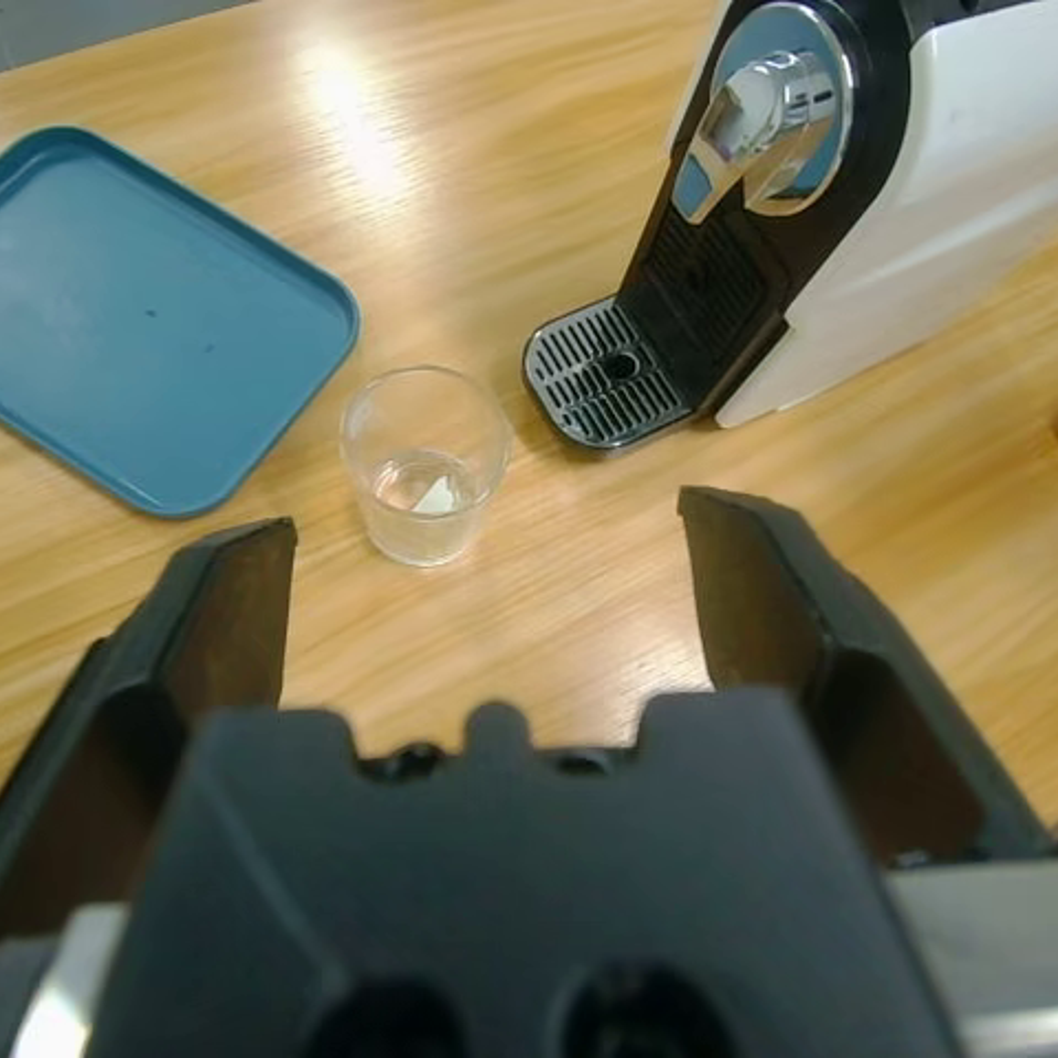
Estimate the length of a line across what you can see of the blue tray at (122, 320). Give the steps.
True size ≈ 17.3 cm
Edges: (28, 435), (189, 190)
Size in pixels = √((189 - 28)² + (435 - 190)²) = 293 px
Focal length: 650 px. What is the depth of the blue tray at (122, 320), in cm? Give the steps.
Depth = focal length × true size / size in pixels = 650 × 17.3 / 293 = 38.4 cm
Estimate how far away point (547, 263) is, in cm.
40.6
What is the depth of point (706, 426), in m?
0.386
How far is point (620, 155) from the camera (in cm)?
43.6
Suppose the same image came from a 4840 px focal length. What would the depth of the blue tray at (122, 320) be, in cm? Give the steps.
Depth = focal length × true size / size in pixels = 4840 × 17.3 / 293 = 285.8 cm
